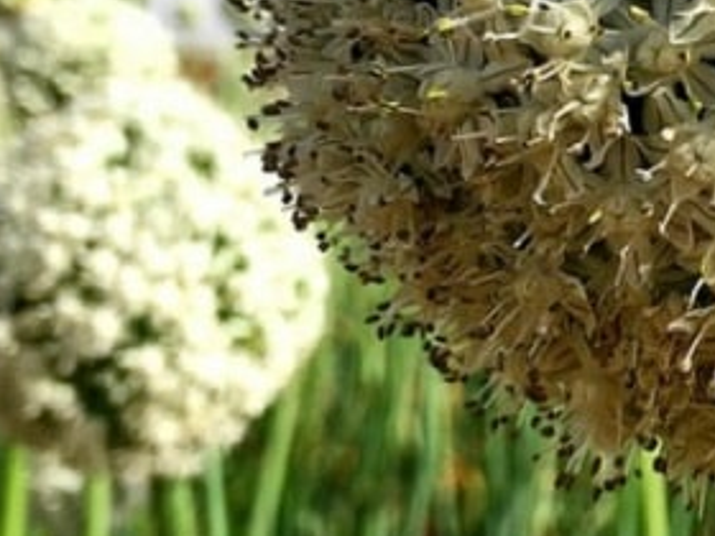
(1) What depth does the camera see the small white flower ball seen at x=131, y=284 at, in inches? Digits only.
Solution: 18.9
